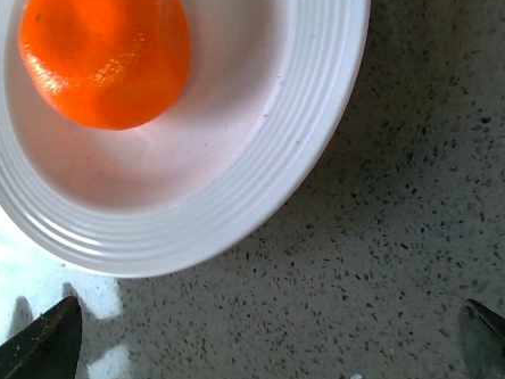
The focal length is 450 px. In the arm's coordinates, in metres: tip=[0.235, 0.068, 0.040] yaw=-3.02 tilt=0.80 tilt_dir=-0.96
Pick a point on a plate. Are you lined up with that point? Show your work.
Plate: pixel (149, 199)
Going straight down, the gripper lands at: (356, 299)
Offset right in the picture ≈ -0.088 m
Offset up in the picture ≈ 0.044 m
Picture right, in the arm's axes = (cos(yaw), sin(yaw)) = (cos(-3.02), sin(-3.02)) = (-0.993, -0.121)
Picture up, in the arm's axes = (-sin(yaw), cos(yaw)) = (0.121, -0.993)
Move = offset right × picture right + offset up × picture up = -0.088 × (-0.993, -0.121) + 0.044 × (0.121, -0.993) = (0.093, -0.033) m
New position = tip + move = (0.235, 0.068) + (0.093, -0.033) = (0.328, 0.035) m
Distance to move = √(0.093² + (-0.033)²) = 0.099 m
Lined up (within 0.02 m)? 0.099 ≥ 0.02, so no
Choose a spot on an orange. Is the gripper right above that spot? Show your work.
Orange: pixel (104, 29)
Going straight down, the gripper lands at: (356, 299)
Offset right in the picture ≈ -0.079 m
Offset up in the picture ≈ 0.103 m
Picture right, in the arm's axes = (cos(yaw), sin(yaw)) = (cos(-3.02), sin(-3.02)) = (-0.993, -0.121)
Picture up, in the arm's axes = (-sin(yaw), cos(yaw)) = (0.121, -0.993)
Move = offset right × picture right + offset up × picture up = -0.079 × (-0.993, -0.121) + 0.103 × (0.121, -0.993) = (0.091, -0.093) m
New position = tip + move = (0.235, 0.068) + (0.091, -0.093) = (0.326, -0.025) m
Distance to move = √(0.091² + (-0.093)²) = 0.130 m
Lined up (within 0.02 m)? 0.130 ≥ 0.02, so no
